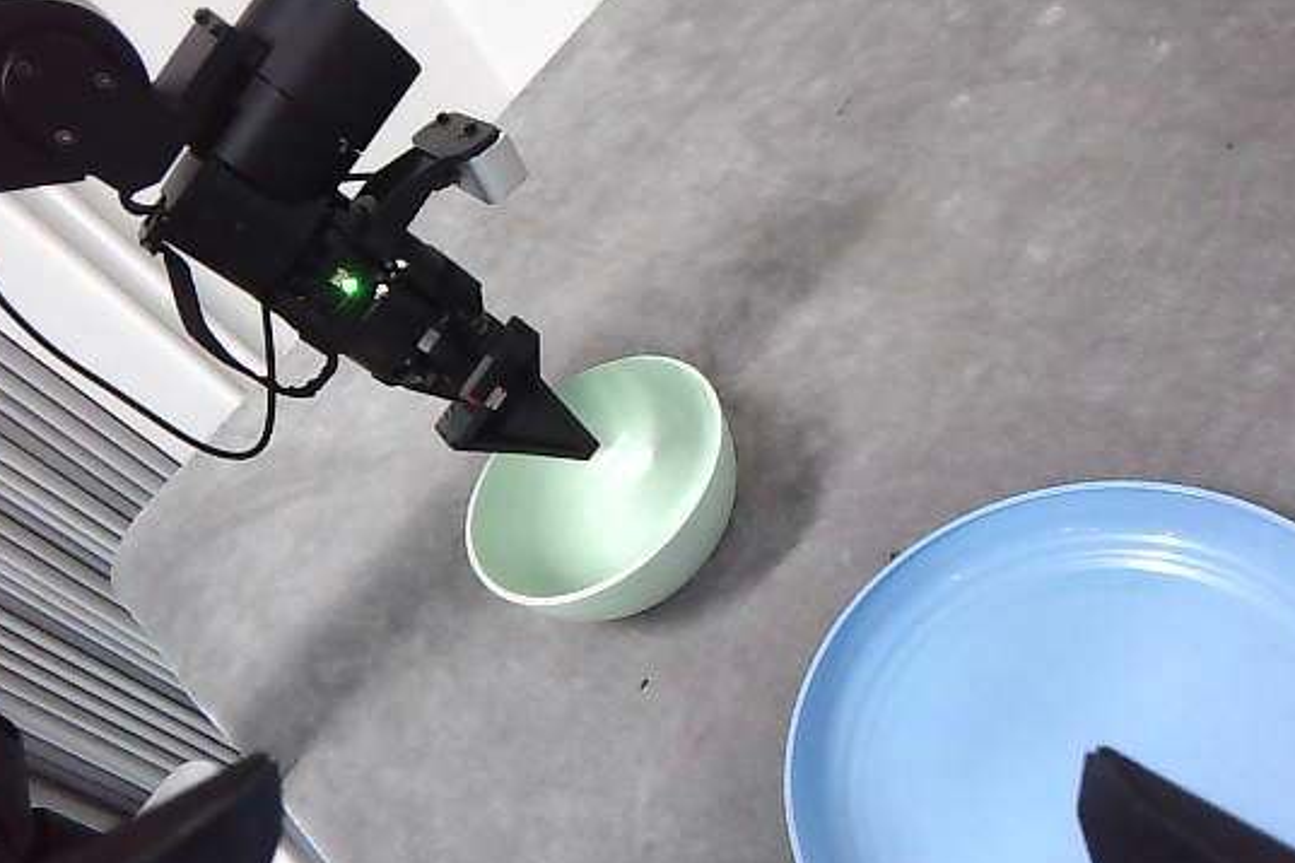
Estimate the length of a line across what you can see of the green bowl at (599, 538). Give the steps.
Physical size ≈ 13.2 cm
Edge pixels: (515, 602), (711, 386)
Size in the image = √((711 - 515)² + (602 - 386)²) = 292 px
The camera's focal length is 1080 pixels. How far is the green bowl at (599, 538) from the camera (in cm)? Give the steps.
Distance = focal length × physical size / size in the image = 1080 × 13.2 / 292 = 48.8 cm
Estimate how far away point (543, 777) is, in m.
0.470
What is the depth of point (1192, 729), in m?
0.347
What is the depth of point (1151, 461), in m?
0.409
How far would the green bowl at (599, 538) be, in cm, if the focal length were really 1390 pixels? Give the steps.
Distance = focal length × physical size / size in the image = 1390 × 13.2 / 292 = 62.8 cm
